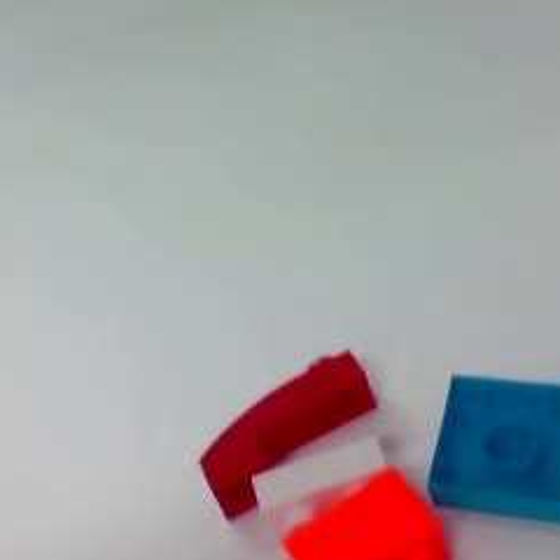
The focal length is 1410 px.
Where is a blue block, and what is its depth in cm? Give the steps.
Position in the image: (512, 449)
Edges: (500, 514), (518, 383)
Size in pixels = √((518 − 500)² + (514 − 383)²) = 132 px
Actual size ≈ 3.2 cm
Depth = focal length × actual size / size in pixels = 1410 × 3.2 / 132 = 34.2 cm
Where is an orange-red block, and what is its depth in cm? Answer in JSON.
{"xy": [376, 547], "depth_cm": 31.3}
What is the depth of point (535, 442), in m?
0.325
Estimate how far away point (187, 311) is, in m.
0.398
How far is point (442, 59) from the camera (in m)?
0.441
